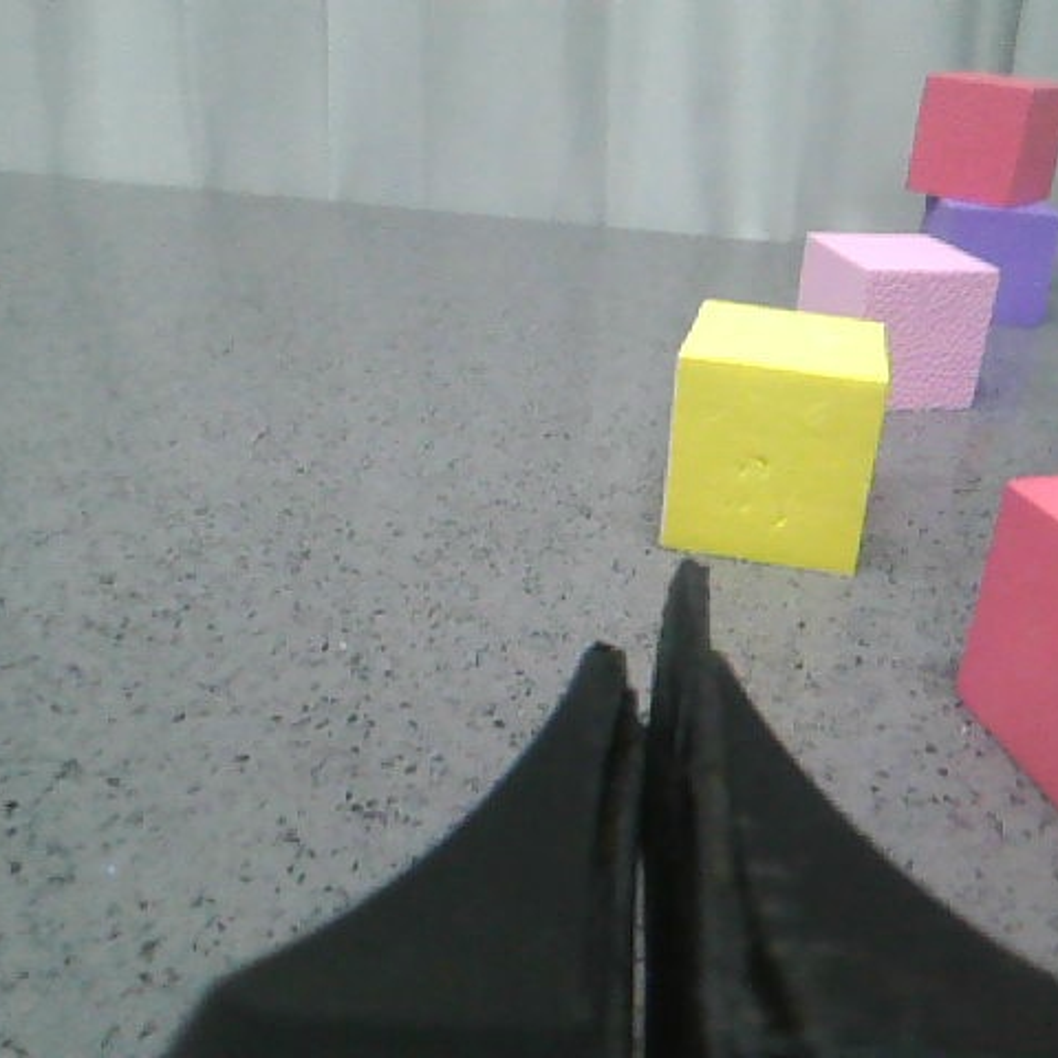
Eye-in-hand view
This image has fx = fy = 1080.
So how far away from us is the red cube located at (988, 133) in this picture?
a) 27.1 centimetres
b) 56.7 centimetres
b)
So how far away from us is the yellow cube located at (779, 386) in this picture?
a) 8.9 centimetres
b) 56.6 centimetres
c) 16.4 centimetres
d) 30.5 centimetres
d)
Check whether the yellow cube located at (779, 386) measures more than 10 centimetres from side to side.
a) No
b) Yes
a)
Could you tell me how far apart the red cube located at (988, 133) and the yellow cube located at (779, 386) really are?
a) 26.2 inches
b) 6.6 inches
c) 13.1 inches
c)
